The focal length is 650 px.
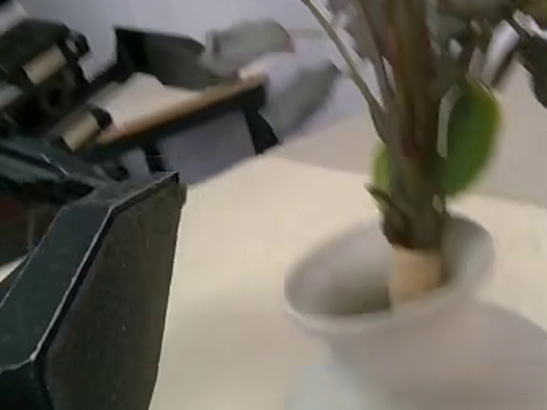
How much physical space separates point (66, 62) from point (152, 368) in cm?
20.3

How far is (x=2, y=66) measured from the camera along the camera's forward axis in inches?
9.59

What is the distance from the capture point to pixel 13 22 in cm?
25.8

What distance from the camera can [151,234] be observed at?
0.091 meters

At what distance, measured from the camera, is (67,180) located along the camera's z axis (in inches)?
8.40

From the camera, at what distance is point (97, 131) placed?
279 mm

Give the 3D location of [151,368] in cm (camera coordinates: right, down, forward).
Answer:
(-1.6, 2.1, 8.9)

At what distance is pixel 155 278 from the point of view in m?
0.093

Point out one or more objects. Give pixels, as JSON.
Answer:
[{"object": "rose stems", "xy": [412, 180]}]

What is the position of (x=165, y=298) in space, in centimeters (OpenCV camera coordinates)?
(-1.6, 1.3, 9.8)

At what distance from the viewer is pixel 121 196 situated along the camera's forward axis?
0.086m

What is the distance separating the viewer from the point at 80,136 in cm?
27.0
